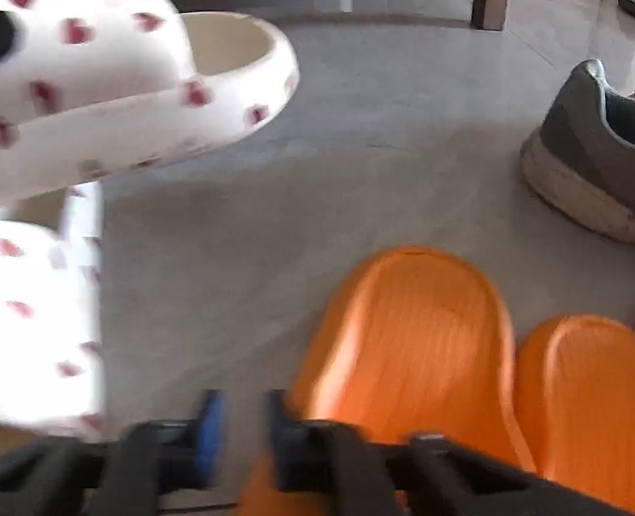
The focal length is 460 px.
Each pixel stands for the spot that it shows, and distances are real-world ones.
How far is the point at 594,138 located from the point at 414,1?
1.420 ft

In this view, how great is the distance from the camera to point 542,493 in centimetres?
6.2

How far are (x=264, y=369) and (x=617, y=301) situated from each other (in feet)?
0.733

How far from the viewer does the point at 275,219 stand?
11.48 inches

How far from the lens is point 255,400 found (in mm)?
207

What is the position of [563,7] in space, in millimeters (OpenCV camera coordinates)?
(447, -443, 646)

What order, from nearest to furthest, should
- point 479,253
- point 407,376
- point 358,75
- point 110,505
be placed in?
point 110,505 < point 407,376 < point 479,253 < point 358,75

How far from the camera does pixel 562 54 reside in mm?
506

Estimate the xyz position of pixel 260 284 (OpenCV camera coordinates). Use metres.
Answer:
(-0.032, 0.014, 0.254)

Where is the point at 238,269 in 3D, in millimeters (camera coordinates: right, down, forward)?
(-45, 7, 262)

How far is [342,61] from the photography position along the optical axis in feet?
1.474

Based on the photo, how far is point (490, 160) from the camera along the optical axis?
344mm

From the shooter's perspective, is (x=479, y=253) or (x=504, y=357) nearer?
(x=504, y=357)

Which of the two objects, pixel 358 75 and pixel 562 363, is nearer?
pixel 562 363

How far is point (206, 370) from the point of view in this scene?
21.6 cm

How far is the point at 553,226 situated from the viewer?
292mm

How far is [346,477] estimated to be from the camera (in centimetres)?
7.2

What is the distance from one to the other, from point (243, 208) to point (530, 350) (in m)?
0.193

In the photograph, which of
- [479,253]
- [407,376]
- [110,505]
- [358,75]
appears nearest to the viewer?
[110,505]

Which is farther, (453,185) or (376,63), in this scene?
(376,63)

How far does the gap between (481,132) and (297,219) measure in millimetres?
193

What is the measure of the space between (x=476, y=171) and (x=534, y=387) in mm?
191

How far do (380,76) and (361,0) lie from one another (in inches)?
9.02
